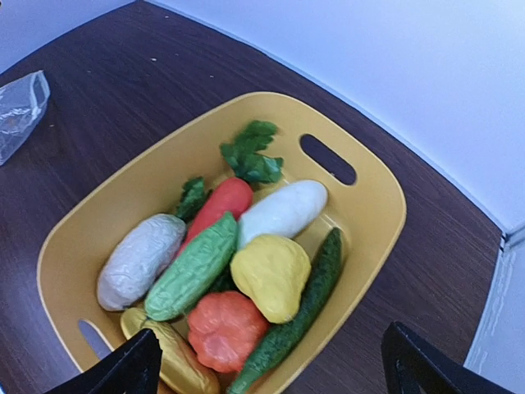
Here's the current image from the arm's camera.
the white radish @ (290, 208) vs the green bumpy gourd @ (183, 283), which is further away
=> Of the white radish @ (290, 208) and the green bumpy gourd @ (183, 283), the camera is farther from the white radish.
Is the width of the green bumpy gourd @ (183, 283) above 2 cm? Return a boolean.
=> true
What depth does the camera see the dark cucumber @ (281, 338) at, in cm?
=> The dark cucumber @ (281, 338) is at a depth of 20.2 cm.
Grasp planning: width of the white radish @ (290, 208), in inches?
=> The white radish @ (290, 208) is roughly 2.0 in across.
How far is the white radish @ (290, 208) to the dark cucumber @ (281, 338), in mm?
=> distance from the white radish @ (290, 208) to the dark cucumber @ (281, 338) is roughly 132 mm
